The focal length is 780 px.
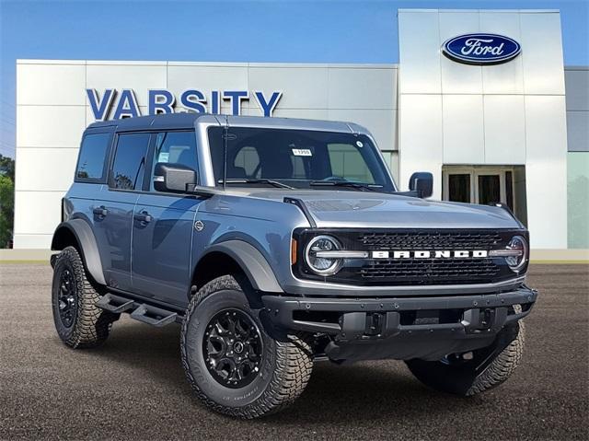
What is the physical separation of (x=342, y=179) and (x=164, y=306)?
1783 mm

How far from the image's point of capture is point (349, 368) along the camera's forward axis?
6789mm

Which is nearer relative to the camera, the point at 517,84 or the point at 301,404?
the point at 301,404

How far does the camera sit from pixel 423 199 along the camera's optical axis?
604cm

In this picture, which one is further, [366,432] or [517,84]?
[517,84]

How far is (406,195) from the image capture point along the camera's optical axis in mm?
6293

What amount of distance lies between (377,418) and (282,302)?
118cm

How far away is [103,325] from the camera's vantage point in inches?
291

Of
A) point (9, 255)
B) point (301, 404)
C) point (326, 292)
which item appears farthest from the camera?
point (9, 255)

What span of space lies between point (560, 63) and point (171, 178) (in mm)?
24967

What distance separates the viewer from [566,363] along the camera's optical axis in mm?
7148

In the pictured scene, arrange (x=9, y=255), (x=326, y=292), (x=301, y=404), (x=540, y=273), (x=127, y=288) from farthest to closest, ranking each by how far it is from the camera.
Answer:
(x=9, y=255) > (x=540, y=273) > (x=127, y=288) > (x=301, y=404) > (x=326, y=292)

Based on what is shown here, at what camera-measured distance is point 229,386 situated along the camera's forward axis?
16.6 ft

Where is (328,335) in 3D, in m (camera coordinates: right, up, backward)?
(0.21, -0.70, -4.76)

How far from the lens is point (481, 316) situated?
489 centimetres

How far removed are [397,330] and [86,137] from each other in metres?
4.85

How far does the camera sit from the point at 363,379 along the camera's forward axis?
20.8 ft

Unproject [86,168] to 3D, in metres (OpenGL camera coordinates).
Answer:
(-2.15, 0.54, -8.05)

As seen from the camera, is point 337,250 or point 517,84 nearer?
point 337,250

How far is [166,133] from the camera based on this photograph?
666 centimetres

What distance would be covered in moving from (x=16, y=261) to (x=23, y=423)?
688 inches

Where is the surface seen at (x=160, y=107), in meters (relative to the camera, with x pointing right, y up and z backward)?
(-4.80, 4.05, -27.94)

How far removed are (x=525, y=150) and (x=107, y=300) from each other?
75.2 ft
